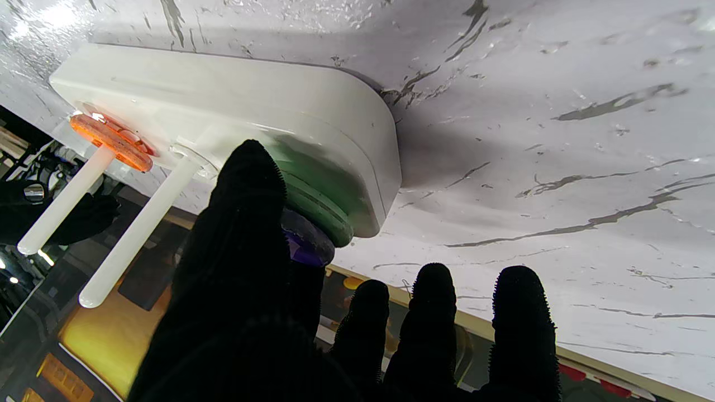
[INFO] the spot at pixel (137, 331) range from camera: 85 cm.
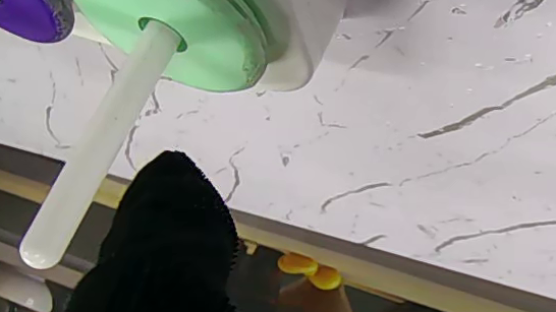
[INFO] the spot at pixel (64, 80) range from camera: 42 cm.
